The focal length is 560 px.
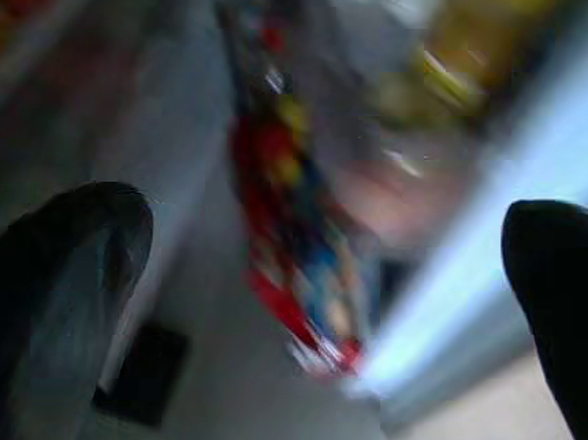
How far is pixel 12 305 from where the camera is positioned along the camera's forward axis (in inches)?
2.45

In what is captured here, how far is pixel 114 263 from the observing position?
8.7 cm

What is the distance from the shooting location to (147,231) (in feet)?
0.338

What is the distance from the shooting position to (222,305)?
87.9 cm

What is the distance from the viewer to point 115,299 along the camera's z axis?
91mm

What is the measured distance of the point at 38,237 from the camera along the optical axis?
72mm

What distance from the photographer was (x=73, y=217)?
0.078m

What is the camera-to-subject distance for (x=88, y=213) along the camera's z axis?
80 millimetres
